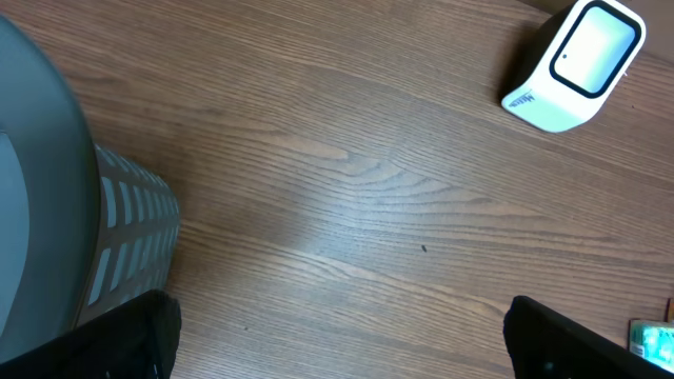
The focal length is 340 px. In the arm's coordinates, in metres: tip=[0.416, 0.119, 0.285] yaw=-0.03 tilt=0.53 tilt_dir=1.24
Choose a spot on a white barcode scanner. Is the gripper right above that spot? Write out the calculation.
White barcode scanner: at (588, 41)
Going straight down, the gripper lands at: (293, 233)
Error right in the image ≈ 0.301 m
Error up in the image ≈ 0.206 m
Image right, in the arm's axes = (cos(yaw), sin(yaw)) = (cos(-0.03), sin(-0.03)) = (1.000, -0.030)
Image up, in the arm's axes = (-sin(yaw), cos(yaw)) = (0.030, 1.000)
Move = error right * image right + error up * image up = 0.301 * (1.000, -0.030) + 0.206 * (0.030, 1.000) = (0.307, 0.197) m
Goal = tip + move = (0.416, 0.119) + (0.307, 0.197) = (0.723, 0.316) m
Distance to move = sqrt(0.307^2 + 0.197^2) = 0.365 m
Lined up (within 0.02 m)? 0.365 >= 0.02, so no
